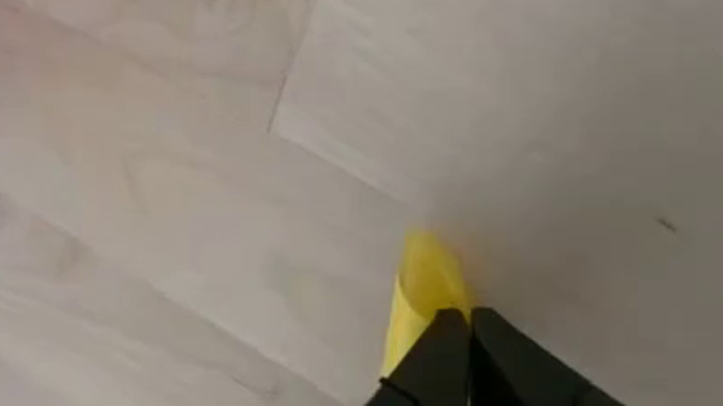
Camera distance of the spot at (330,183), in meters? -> 0.119 m.
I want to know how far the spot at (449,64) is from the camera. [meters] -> 0.107 m.
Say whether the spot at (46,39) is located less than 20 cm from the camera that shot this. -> Yes.
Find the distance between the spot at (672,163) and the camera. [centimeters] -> 9.6 cm.
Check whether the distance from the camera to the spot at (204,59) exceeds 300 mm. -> No.
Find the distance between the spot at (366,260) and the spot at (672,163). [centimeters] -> 5.9 cm.
